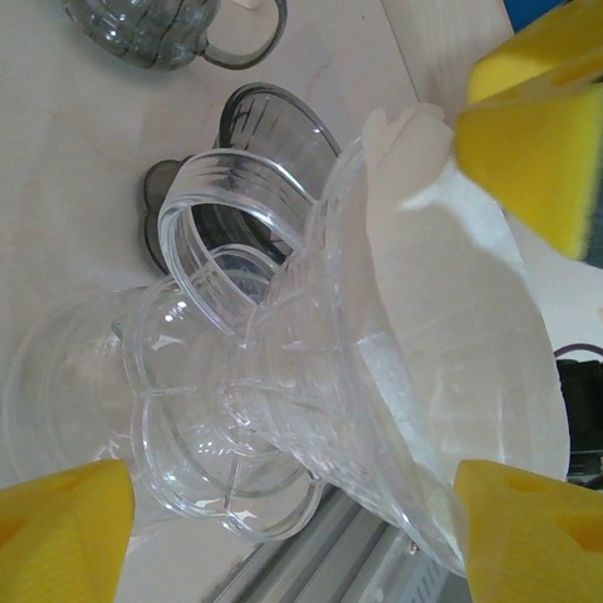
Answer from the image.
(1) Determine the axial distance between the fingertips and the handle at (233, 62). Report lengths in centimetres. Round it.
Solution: 29
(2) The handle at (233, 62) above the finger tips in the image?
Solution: Yes
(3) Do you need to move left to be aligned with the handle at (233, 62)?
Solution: Yes
